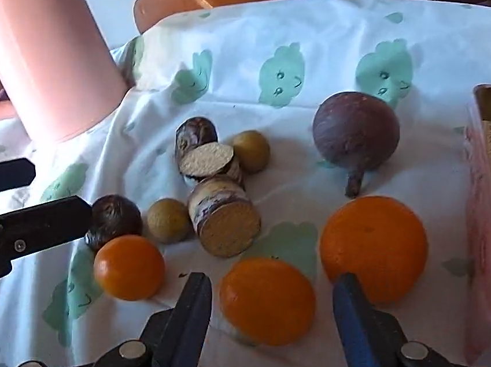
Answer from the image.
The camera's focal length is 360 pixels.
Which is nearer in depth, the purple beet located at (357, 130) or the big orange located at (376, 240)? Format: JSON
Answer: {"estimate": "big orange"}
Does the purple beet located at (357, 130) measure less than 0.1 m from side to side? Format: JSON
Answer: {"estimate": true}
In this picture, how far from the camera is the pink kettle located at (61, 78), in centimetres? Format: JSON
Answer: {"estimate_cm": 31.8}
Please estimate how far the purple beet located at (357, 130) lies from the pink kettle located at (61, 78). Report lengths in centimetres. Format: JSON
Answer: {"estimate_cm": 31.2}
